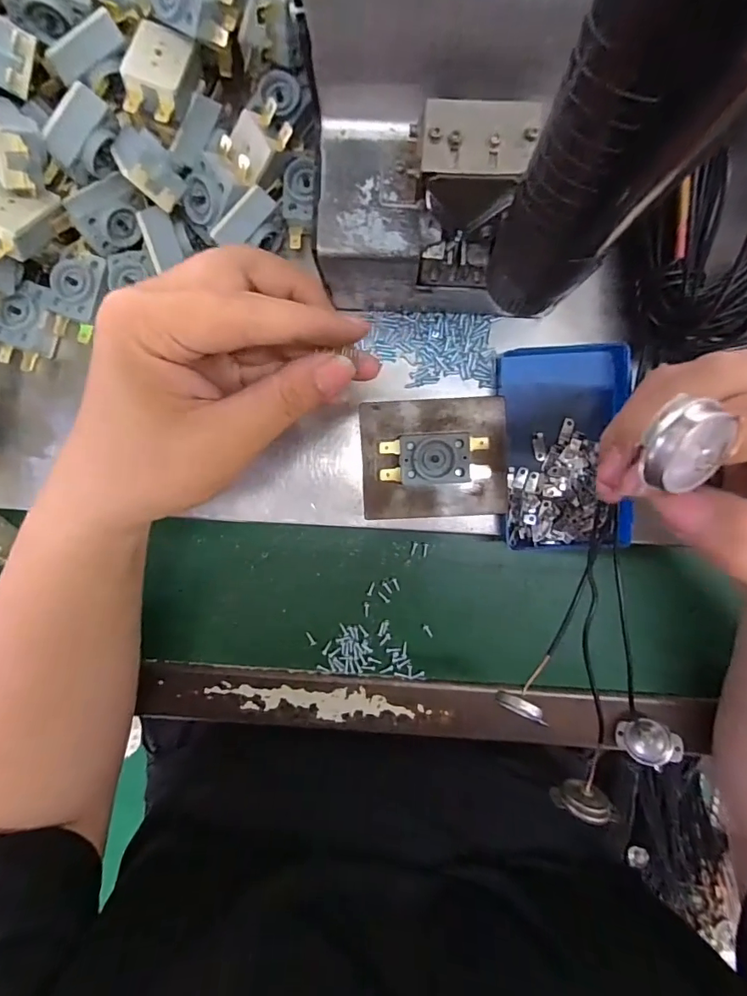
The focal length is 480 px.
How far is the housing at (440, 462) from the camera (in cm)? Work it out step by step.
Opposite edges: (377, 449), (489, 449)
Physical span ~ 5.9 cm
Apparent span = 489 - 377 = 112 px
Depth = focal length * physical span / apparent span = 480 * 5.9 / 112 = 25.3 cm
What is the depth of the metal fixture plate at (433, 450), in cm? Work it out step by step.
Opposite edges: (362, 458), (506, 458)
Physical span ~ 7.9 cm
Apparent span = 506 - 362 = 144 px
Depth = focal length * physical span / apparent span = 480 * 7.9 / 144 = 26.3 cm
